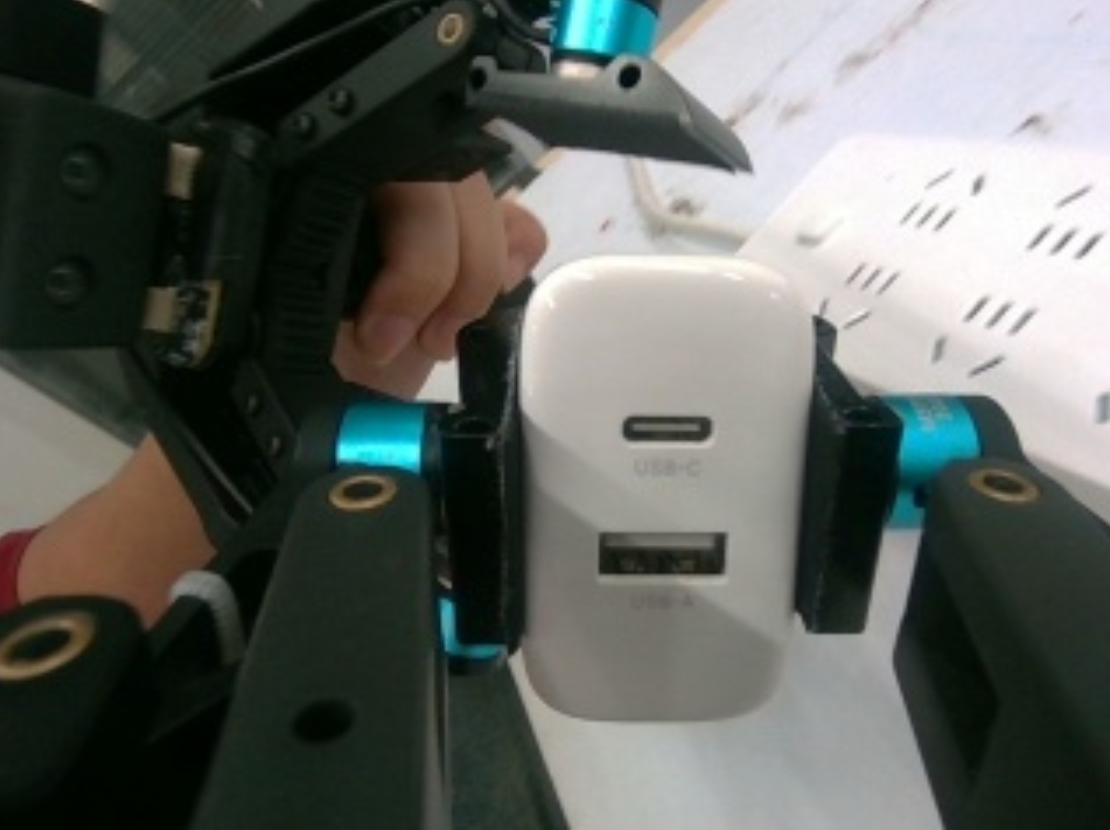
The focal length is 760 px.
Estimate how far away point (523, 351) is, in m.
0.09
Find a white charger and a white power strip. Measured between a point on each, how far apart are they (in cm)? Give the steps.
White charger: at (667, 341), depth ≈ 9.1 cm
White power strip: at (1087, 285), depth ≈ 17.7 cm
Offset in the image plane ≈ 11.1 cm
Depth offset = 17.7 - 9.1 = 8.6 cm
Straight-line distance = sqrt(offset in the image plane^2 + depth offset^2) = sqrt(11.1^2 + 8.6^2) = 14.0 cm
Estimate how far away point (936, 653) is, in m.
0.08
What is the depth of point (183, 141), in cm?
16.1
